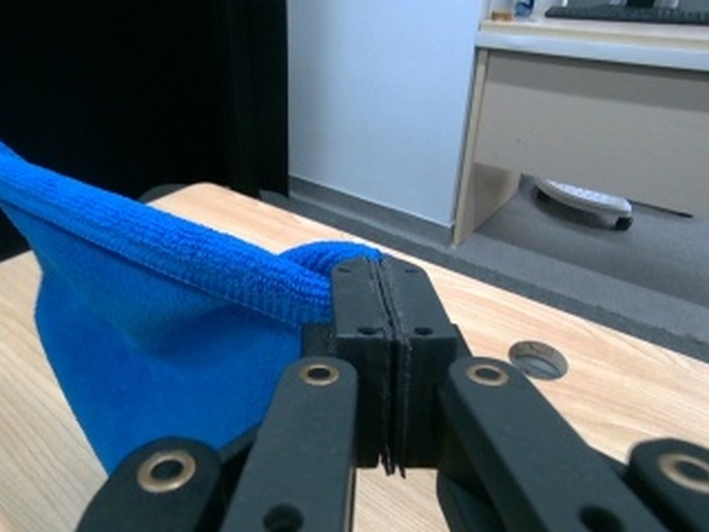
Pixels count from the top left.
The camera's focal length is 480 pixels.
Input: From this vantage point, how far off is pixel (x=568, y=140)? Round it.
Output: Pixel (x=568, y=140) is at a depth of 138 centimeters.
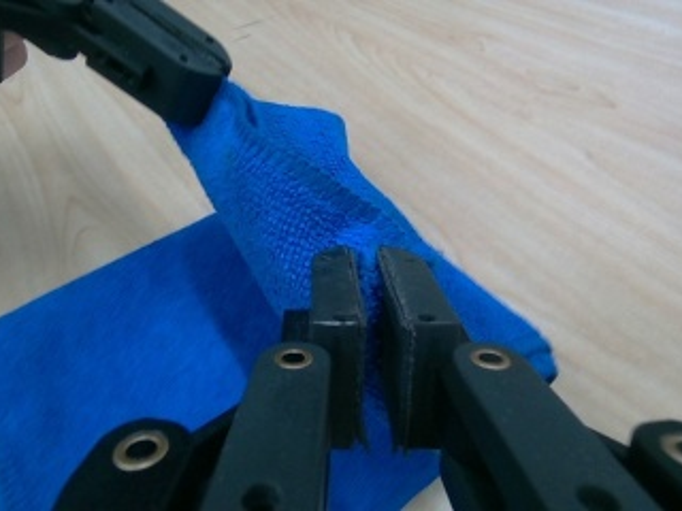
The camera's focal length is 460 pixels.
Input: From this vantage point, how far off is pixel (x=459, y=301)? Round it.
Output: Pixel (x=459, y=301) is at a depth of 12 centimeters.
